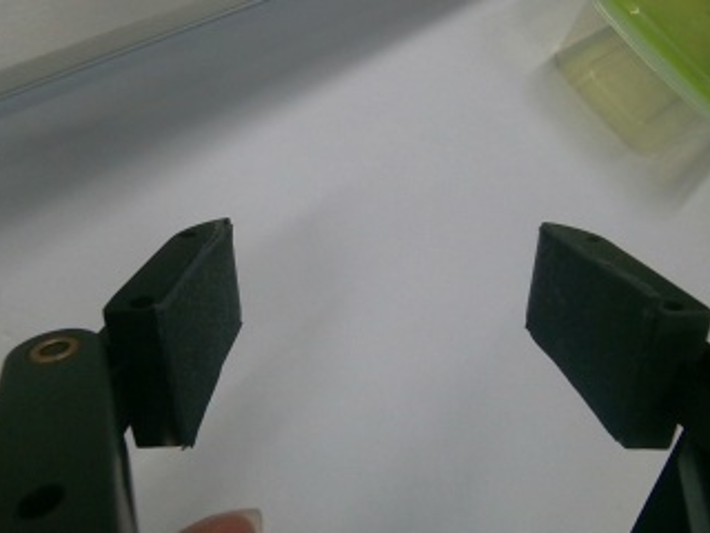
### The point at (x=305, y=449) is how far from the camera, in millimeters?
approx. 155mm

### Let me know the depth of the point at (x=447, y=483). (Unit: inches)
approx. 6.5in

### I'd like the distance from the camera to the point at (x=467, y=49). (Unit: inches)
approx. 10.5in

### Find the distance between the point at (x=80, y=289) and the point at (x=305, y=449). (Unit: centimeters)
approx. 8.9cm

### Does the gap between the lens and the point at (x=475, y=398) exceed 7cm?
yes

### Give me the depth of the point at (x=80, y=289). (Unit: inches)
approx. 6.1in

